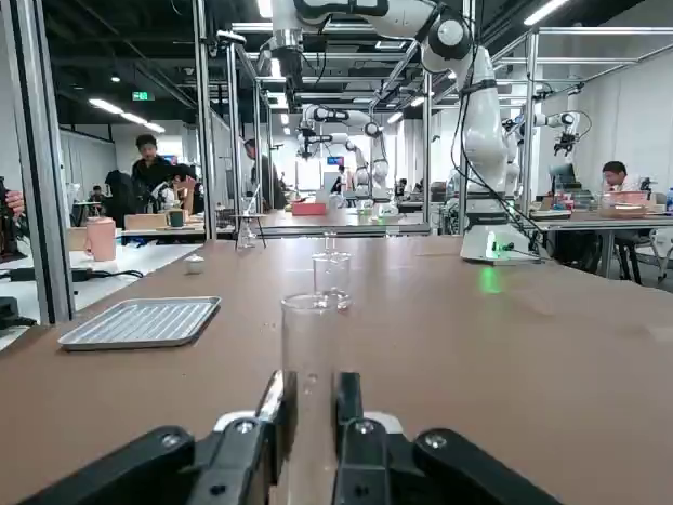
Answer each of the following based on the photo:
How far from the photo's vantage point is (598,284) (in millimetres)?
942

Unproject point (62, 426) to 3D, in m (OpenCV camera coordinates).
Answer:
(-0.267, 0.170, 0.405)

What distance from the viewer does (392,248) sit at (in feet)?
5.16

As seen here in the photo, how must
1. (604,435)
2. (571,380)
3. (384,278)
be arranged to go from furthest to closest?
1. (384,278)
2. (571,380)
3. (604,435)

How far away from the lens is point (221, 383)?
49.4 centimetres

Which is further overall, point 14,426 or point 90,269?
point 90,269

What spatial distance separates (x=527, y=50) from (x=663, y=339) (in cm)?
280.1

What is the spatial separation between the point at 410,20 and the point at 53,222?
0.96 meters

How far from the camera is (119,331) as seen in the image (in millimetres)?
669

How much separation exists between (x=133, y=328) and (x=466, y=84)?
40.65 inches

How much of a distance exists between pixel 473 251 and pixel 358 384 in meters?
1.22

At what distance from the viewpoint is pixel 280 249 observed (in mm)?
1596

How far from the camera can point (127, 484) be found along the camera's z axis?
0.09 metres

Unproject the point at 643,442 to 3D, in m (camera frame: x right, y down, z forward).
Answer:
(0.268, 0.166, 0.359)

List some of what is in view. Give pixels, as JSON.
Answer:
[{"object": "clear test tube", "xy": [306, 348]}, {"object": "beaker", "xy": [332, 279]}]

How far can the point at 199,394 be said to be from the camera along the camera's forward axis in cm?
46.7

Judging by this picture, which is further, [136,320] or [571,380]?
[136,320]

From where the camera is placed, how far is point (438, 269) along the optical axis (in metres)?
1.15
